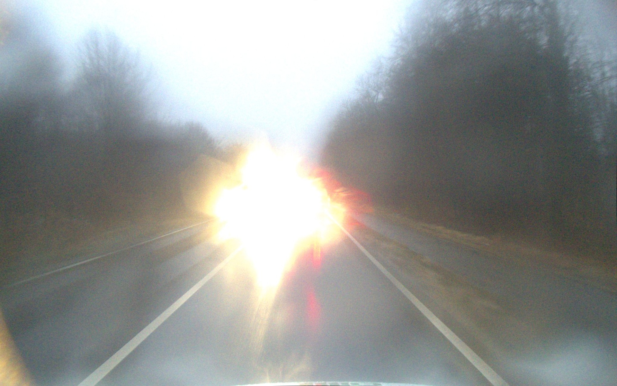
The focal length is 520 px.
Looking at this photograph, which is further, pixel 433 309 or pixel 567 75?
pixel 567 75

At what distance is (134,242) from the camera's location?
55.9 ft

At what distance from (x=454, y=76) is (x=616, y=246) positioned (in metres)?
12.0

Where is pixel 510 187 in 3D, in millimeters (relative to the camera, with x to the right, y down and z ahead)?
(11008, -151, 29038)

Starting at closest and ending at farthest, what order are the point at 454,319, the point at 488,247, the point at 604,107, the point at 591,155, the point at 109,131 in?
the point at 454,319 → the point at 488,247 → the point at 604,107 → the point at 591,155 → the point at 109,131

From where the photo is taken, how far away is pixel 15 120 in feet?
75.8

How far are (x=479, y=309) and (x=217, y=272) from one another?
4.92 meters

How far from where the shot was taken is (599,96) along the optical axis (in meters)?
19.3

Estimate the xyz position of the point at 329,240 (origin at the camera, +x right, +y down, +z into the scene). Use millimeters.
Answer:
(647, 2004, 21457)

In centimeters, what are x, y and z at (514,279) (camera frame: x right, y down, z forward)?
(374, 159, 965)

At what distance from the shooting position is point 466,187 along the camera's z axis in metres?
31.6

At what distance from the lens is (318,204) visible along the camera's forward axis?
21458 millimetres

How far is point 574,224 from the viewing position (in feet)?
61.5

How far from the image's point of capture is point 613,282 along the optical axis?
29.8 ft

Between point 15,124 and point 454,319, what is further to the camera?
point 15,124

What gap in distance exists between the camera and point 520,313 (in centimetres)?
679

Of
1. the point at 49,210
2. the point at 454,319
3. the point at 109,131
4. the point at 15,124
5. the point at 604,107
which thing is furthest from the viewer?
the point at 109,131

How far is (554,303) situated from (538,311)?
96cm

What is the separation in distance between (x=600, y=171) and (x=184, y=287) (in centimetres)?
1845

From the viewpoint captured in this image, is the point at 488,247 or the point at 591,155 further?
the point at 591,155

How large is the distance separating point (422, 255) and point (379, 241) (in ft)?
12.3

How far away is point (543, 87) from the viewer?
74.7 ft

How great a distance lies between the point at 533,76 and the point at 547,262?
12.1m
